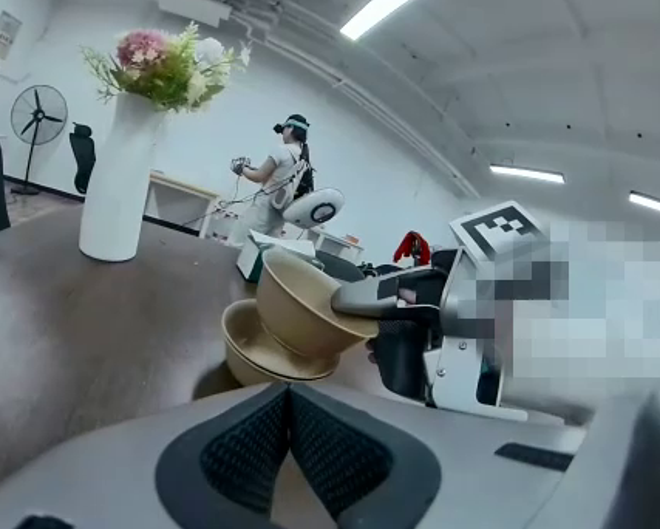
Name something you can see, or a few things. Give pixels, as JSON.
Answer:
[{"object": "held bowl", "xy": [306, 305]}]

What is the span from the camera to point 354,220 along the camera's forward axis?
3832 millimetres

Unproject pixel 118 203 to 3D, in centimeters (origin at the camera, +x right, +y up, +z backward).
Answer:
(-27.8, 8.6, -22.8)

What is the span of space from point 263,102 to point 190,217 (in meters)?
1.84

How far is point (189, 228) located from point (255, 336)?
3.05 metres

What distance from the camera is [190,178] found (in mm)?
2557

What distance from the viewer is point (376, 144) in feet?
11.80

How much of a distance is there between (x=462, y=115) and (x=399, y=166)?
1.54m

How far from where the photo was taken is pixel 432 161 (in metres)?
4.00

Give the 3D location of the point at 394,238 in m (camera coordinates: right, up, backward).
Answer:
(1.195, 0.466, -4.319)

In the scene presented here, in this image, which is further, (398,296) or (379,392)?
(379,392)

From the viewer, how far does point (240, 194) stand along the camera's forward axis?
2911 millimetres

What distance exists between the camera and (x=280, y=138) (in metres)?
2.94

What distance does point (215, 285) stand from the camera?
34.4cm

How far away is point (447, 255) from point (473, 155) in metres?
4.59

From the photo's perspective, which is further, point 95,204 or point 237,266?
point 237,266

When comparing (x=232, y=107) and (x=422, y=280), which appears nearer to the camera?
(x=422, y=280)

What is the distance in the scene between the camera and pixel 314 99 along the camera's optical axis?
2970 millimetres
